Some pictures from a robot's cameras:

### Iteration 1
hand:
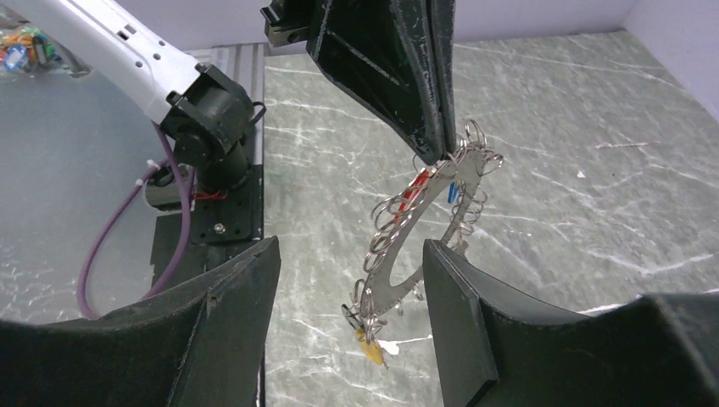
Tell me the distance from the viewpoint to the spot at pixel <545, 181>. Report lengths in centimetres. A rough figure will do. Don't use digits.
Fifty centimetres.

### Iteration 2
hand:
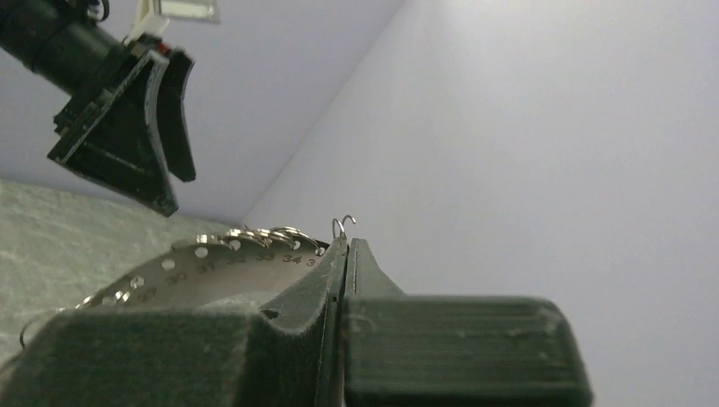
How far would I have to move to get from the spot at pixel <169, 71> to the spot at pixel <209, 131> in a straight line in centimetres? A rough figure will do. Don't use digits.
Fifty centimetres.
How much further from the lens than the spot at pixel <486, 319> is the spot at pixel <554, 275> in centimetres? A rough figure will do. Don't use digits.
Fifty-four centimetres.

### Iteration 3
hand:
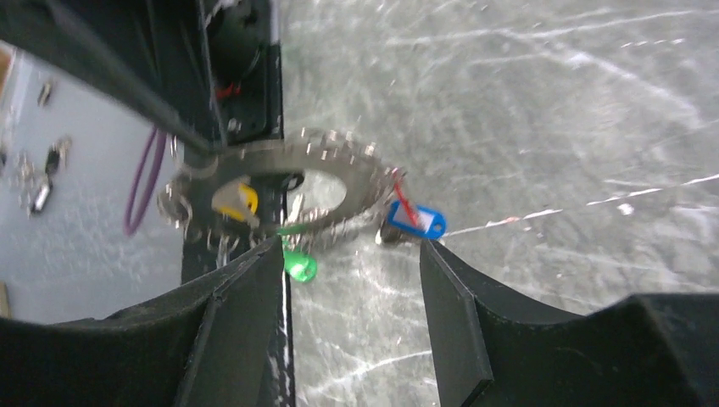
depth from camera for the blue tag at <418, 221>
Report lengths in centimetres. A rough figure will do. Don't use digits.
Twenty-seven centimetres.
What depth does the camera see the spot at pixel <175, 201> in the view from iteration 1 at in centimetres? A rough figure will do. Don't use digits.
Forty-five centimetres.
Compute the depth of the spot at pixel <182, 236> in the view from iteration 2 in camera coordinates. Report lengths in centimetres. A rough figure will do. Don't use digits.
Seventy-nine centimetres.
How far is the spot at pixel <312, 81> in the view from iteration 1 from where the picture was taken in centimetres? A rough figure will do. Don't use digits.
Sixty-one centimetres.
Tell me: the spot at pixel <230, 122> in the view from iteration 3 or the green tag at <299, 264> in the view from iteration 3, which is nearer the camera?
The green tag at <299, 264> in the view from iteration 3.
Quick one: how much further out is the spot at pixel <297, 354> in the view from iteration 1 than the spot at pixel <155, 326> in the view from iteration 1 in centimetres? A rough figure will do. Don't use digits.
Thirty-one centimetres.
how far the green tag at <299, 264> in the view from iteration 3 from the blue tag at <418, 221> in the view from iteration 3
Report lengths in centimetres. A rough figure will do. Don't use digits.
Eleven centimetres.
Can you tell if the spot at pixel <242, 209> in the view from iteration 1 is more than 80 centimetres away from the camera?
No.
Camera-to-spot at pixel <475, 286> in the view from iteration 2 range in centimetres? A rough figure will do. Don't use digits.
Sixty-seven centimetres.
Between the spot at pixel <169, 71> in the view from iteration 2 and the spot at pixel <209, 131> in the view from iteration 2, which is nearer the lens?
The spot at pixel <169, 71> in the view from iteration 2.
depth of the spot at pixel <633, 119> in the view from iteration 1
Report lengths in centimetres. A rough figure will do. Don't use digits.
Fifty-seven centimetres.
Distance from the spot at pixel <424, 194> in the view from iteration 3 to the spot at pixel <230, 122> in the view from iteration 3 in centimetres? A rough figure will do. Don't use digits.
Twenty-three centimetres.
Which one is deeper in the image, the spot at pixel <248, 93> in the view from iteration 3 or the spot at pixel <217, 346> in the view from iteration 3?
The spot at pixel <248, 93> in the view from iteration 3.
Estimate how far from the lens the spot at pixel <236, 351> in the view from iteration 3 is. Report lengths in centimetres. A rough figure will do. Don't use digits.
Ten centimetres.
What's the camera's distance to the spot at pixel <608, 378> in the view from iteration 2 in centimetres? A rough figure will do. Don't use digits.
Fifty-two centimetres.
